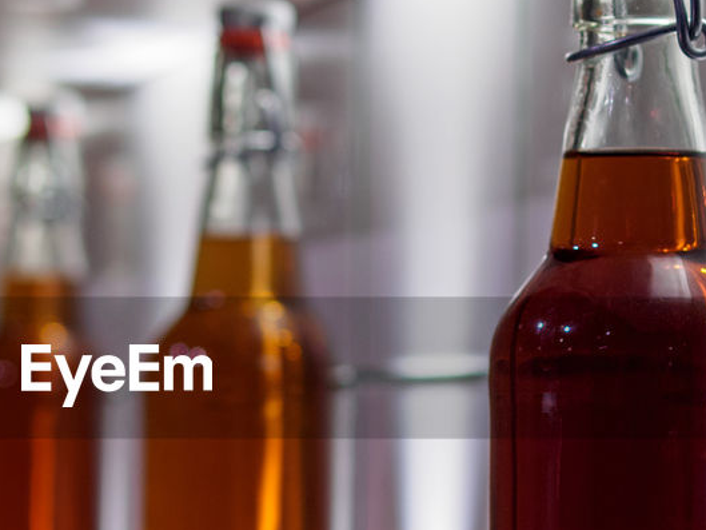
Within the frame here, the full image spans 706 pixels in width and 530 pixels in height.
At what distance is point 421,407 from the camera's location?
77cm

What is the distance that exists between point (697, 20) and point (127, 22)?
0.49 m

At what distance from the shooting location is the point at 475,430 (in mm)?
730

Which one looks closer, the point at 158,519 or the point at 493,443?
the point at 493,443

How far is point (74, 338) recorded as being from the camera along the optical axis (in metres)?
0.91

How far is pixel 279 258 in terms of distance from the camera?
27.4 inches

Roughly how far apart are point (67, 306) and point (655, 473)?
1.71 feet

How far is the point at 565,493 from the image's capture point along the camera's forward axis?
44cm

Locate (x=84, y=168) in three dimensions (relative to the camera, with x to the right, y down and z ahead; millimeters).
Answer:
(-153, -55, 1134)

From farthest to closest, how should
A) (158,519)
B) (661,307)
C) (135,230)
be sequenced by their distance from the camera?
(135,230) → (158,519) → (661,307)

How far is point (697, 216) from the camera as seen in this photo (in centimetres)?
46

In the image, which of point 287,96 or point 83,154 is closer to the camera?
point 287,96

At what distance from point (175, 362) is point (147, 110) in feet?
1.34

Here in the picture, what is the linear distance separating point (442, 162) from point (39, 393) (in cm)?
24

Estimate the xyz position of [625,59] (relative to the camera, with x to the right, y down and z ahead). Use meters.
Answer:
(0.06, -0.05, 0.47)

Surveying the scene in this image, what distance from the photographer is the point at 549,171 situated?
0.70m

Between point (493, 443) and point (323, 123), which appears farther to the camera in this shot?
point (323, 123)

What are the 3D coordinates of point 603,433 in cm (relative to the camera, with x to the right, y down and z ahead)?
(5, 4, 43)

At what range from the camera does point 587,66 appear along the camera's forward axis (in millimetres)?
470

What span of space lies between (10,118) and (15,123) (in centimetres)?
2

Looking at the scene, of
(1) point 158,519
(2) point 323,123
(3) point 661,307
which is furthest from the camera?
(2) point 323,123

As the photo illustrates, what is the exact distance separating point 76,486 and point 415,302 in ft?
0.66

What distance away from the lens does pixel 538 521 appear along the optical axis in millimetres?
444
